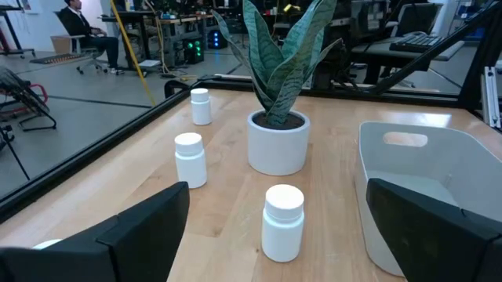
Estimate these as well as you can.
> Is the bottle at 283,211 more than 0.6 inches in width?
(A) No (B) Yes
B
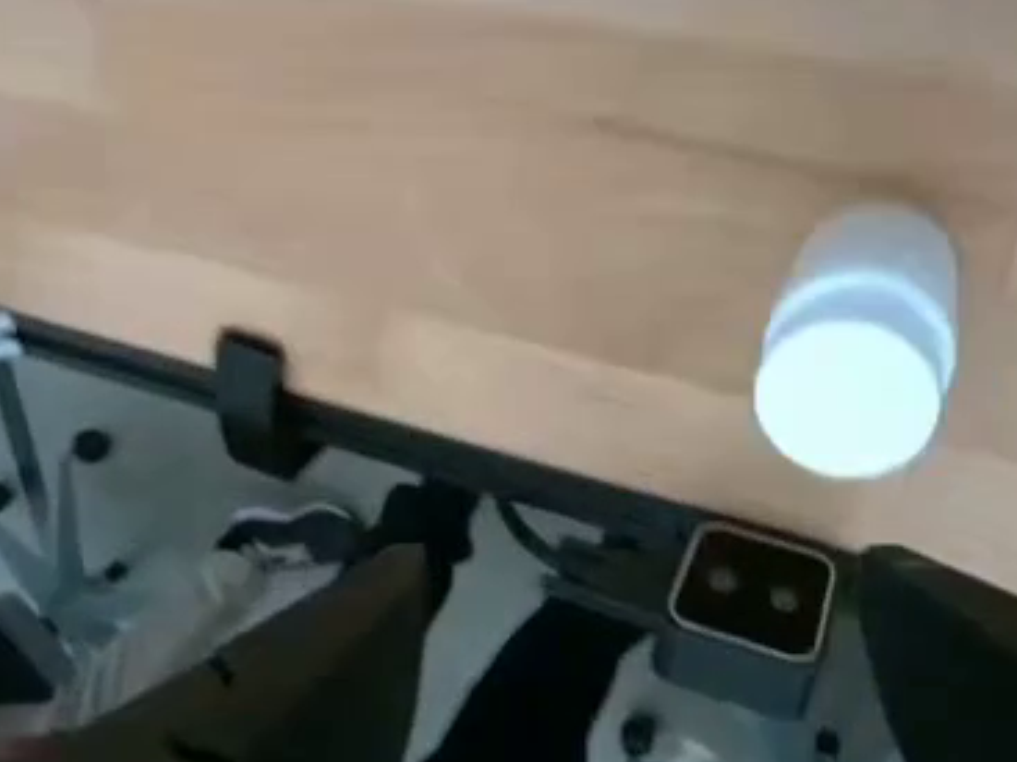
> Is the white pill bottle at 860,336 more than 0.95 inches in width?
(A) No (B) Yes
B
